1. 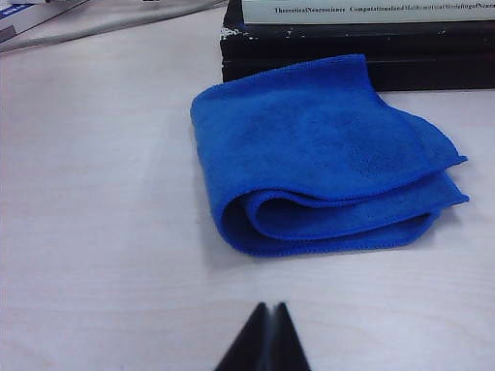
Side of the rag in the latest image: right.
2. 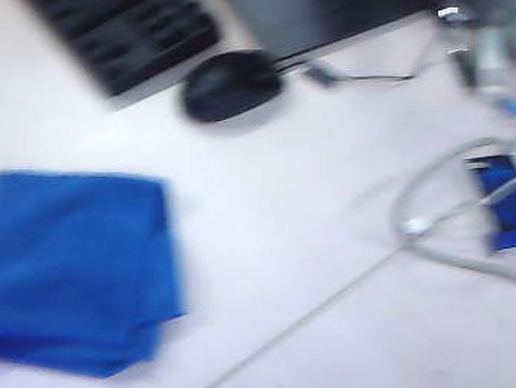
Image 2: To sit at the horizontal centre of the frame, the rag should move right.
